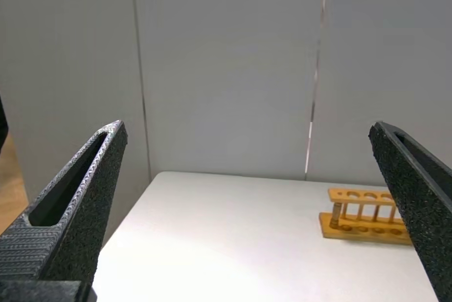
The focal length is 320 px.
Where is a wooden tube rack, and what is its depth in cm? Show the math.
Location: (357, 226)
Endpoints: (364, 240), (369, 190)
Size in the image = sqrt((369 - 364)^2 + (240 - 190)^2) = 50 px
Real size ≈ 9.1 cm
Depth = focal length * real size / size in the image = 320 * 9.1 / 50 = 58.2 cm
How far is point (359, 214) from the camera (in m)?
0.60
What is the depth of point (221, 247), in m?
0.55
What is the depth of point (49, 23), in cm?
71.9
